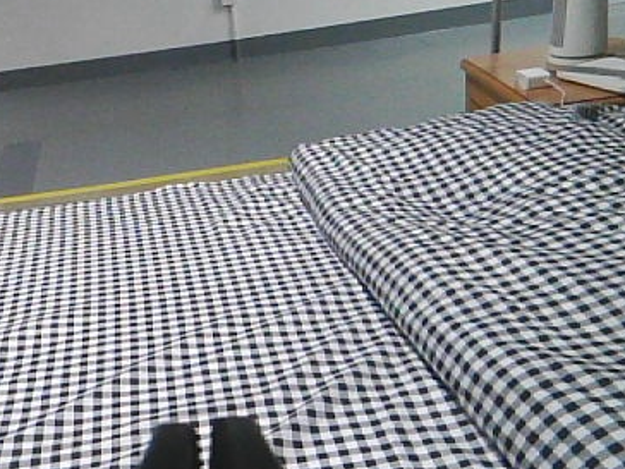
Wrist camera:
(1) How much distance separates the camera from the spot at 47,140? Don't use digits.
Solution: three hundred sixty-seven centimetres
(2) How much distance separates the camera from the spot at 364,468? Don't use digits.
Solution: eighty centimetres
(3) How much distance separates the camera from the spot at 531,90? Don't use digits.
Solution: one hundred ninety-two centimetres
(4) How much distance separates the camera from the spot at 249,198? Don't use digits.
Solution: one hundred forty-six centimetres
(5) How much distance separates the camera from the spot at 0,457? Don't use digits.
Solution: eighty-three centimetres
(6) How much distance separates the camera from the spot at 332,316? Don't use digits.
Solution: one hundred seven centimetres
